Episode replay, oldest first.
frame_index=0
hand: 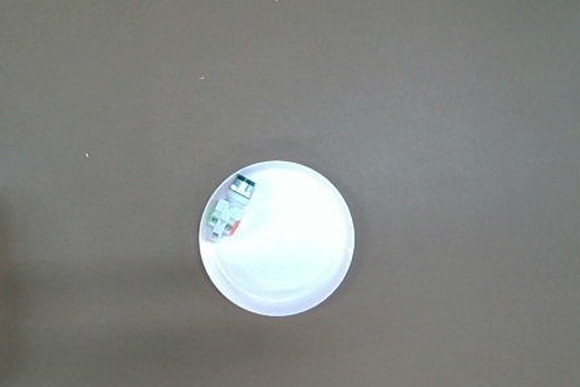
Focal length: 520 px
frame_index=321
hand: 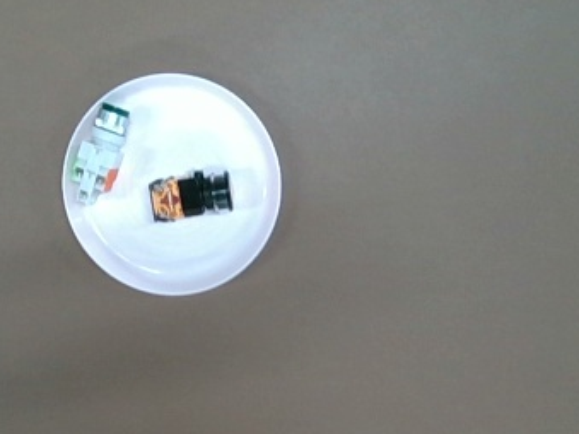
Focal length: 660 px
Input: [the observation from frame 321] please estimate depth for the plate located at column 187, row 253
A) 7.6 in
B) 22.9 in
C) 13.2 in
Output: B) 22.9 in
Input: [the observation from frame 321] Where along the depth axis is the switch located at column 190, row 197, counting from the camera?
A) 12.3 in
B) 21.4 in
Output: B) 21.4 in
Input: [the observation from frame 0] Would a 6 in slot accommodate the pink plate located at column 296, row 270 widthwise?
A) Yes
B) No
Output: B) No
